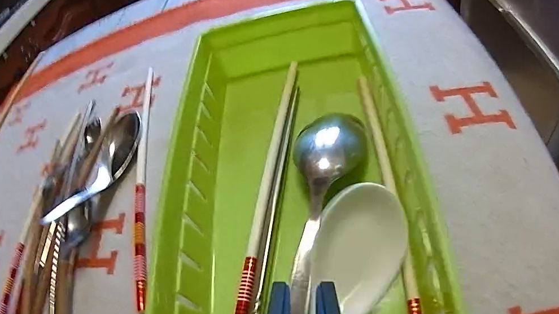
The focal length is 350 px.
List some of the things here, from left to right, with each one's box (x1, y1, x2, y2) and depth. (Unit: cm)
- metal spoon: [41, 111, 141, 225], 23.9 cm
- metal spoon: [63, 112, 141, 250], 23.7 cm

